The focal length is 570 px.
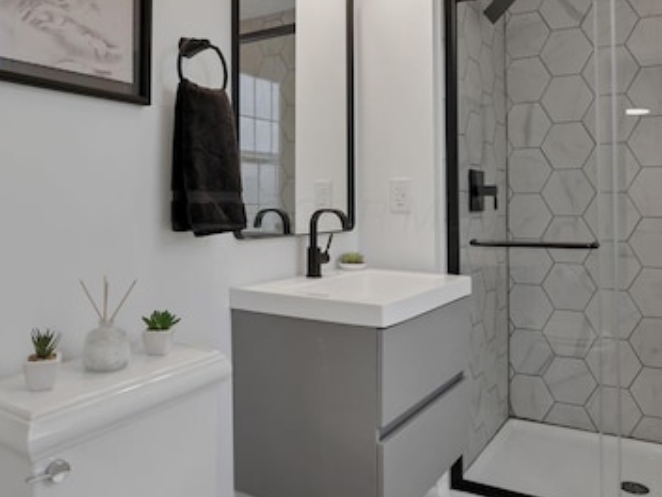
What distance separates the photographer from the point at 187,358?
1.22 m

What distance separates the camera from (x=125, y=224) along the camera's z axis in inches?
54.1

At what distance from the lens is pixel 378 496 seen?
1464 millimetres

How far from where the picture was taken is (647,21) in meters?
2.12

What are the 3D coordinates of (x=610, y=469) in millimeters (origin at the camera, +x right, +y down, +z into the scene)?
(1080, 848, 2157)

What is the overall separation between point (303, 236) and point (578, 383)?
1408mm

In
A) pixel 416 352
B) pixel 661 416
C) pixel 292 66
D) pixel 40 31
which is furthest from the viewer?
pixel 661 416

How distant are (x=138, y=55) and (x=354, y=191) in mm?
1025

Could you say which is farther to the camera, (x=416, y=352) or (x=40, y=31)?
(x=416, y=352)

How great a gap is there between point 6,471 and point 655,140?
91.9 inches

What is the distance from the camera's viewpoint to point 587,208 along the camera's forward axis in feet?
7.48

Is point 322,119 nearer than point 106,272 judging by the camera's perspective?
No

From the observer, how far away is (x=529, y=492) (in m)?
2.13

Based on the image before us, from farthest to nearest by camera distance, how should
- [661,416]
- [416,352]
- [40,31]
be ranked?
1. [661,416]
2. [416,352]
3. [40,31]

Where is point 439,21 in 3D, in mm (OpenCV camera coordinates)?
(415, -865, 2080)

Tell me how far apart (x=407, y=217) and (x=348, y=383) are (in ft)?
2.80

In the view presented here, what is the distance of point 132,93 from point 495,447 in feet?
6.59

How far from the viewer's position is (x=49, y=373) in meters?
1.04

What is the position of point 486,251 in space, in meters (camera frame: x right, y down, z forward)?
(0.67, 0.01, 2.38)

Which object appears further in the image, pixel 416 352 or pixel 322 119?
pixel 322 119

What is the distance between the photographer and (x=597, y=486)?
6.94 feet

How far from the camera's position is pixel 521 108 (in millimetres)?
2440

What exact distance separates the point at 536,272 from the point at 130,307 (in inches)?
70.0
